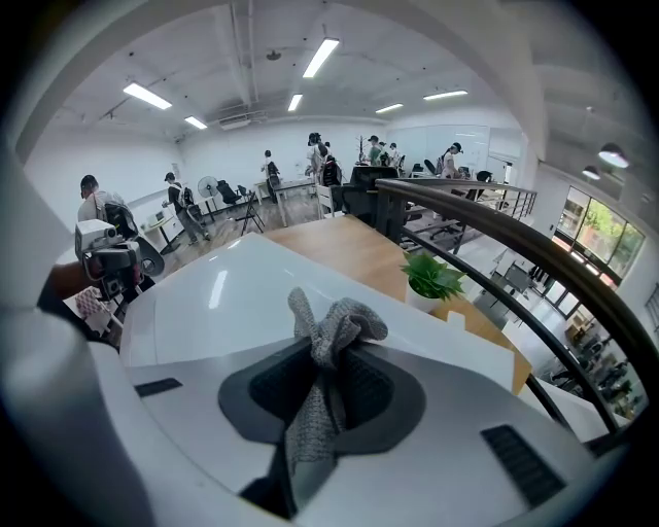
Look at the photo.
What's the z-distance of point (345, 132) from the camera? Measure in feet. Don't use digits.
Sixteen feet.
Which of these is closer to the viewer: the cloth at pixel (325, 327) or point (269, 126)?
The cloth at pixel (325, 327).
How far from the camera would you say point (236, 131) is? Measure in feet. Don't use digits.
Thirteen feet.
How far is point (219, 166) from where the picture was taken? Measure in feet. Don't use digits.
Fourteen feet.
